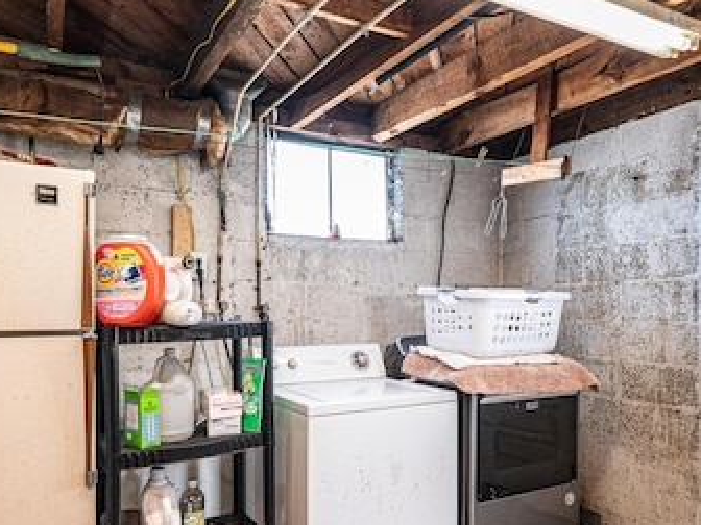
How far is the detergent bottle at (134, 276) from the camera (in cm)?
166.9
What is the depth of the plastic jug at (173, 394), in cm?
190.6
